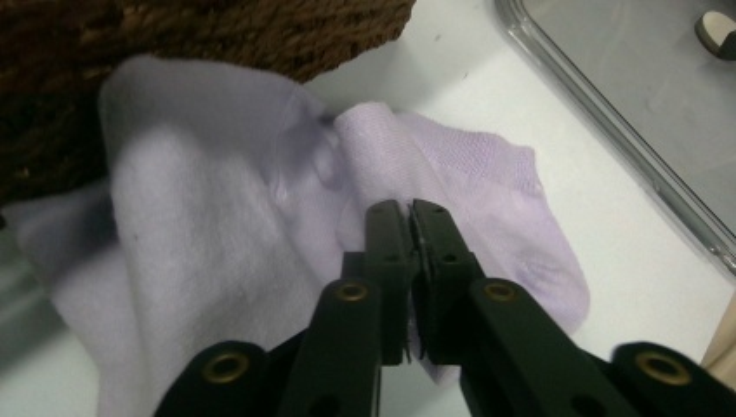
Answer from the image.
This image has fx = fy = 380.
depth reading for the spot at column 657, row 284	16 cm
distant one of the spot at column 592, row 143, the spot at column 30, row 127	the spot at column 592, row 143
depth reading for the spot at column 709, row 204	18 cm
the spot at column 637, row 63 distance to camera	21 cm
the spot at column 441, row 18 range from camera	18 cm
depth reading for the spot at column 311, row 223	10 cm
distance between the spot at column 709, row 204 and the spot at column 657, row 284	6 cm
